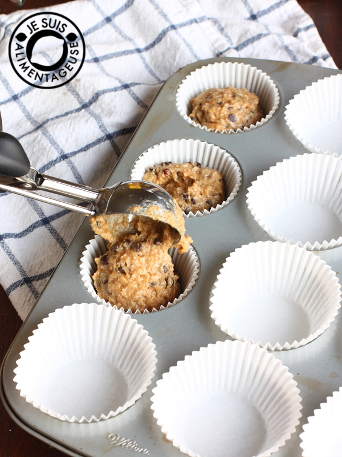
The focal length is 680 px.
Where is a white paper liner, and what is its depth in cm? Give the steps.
Location: (85, 364)
Edges: (13, 380), (154, 347)
Apparent size = sqrt((154 - 13)^2 + (380 - 347)^2) = 145 px
Physical size: about 7.4 cm
Distance from the camera = focal length * physical size / apparent size = 680 * 7.4 / 145 = 34.7 cm
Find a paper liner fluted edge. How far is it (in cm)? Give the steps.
Location: (93, 417)
Edges: (15, 388), (157, 360)
Apparent size = sqrt((157 - 15)^2 + (388 - 360)^2) = 145 px
Physical size: about 6.8 cm
Distance from the camera = focal length * physical size / apparent size = 680 * 6.8 / 145 = 31.9 cm
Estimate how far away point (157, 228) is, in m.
0.376
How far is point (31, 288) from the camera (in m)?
0.415
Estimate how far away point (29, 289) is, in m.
0.414
